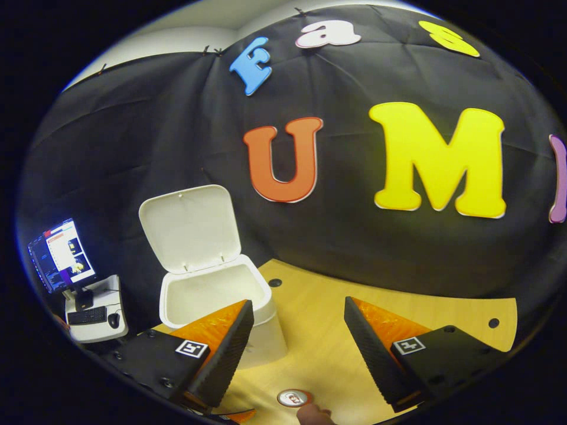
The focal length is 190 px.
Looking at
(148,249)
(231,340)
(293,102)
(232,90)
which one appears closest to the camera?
(231,340)

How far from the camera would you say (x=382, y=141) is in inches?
15.24

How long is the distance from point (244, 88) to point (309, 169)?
0.539 metres

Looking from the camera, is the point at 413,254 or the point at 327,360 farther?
the point at 413,254

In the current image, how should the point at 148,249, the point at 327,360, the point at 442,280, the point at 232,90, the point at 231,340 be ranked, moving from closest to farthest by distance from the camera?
the point at 231,340
the point at 327,360
the point at 442,280
the point at 232,90
the point at 148,249

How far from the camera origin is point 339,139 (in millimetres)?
459

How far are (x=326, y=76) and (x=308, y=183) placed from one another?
40.0 centimetres

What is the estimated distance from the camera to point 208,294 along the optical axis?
38.9 centimetres

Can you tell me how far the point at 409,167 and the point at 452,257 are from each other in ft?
0.970

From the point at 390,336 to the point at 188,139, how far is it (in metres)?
0.972

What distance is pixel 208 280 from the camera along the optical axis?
0.377 m

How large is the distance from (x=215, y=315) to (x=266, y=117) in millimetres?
677

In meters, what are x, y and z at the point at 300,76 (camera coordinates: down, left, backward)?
(-0.518, -0.042, -0.475)

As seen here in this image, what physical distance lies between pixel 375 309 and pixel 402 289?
0.518 m

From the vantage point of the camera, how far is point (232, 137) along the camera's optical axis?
711 millimetres

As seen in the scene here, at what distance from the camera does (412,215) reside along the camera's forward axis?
385mm

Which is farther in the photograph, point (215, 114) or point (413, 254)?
point (215, 114)

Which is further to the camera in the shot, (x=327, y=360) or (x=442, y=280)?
(x=442, y=280)

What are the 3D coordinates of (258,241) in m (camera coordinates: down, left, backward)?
(0.140, 0.108, -0.792)

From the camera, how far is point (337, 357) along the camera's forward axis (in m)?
0.311

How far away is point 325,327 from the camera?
418mm

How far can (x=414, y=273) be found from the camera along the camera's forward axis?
421 millimetres

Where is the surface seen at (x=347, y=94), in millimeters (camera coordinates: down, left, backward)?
(-373, -167, -405)
